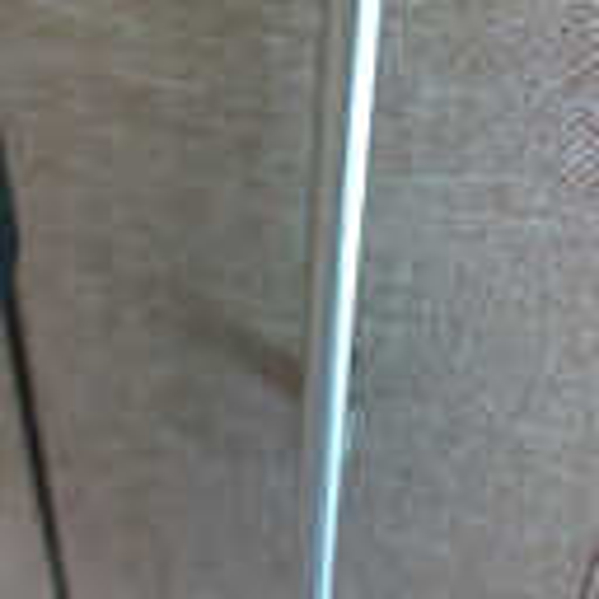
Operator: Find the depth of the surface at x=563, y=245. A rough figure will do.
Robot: 6 inches
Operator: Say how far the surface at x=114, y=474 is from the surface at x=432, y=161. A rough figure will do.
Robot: 6 inches
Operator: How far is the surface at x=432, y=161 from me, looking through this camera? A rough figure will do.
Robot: 6 inches
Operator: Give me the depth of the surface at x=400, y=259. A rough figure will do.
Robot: 7 inches
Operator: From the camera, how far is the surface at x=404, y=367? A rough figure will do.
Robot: 7 inches
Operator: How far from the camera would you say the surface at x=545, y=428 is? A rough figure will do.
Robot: 7 inches
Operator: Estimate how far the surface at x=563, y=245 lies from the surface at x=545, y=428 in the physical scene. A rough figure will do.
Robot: 2 inches
